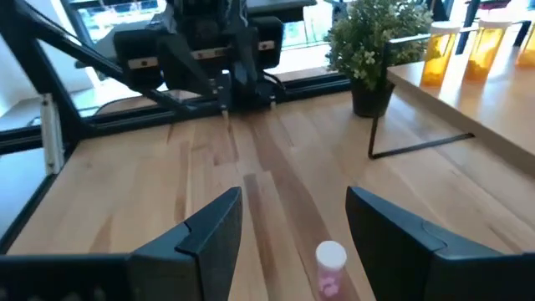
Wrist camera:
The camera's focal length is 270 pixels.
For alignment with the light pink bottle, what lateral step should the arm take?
41 millimeters to the right.
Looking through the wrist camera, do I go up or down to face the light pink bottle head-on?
Down.
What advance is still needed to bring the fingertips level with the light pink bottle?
~94 millimeters.
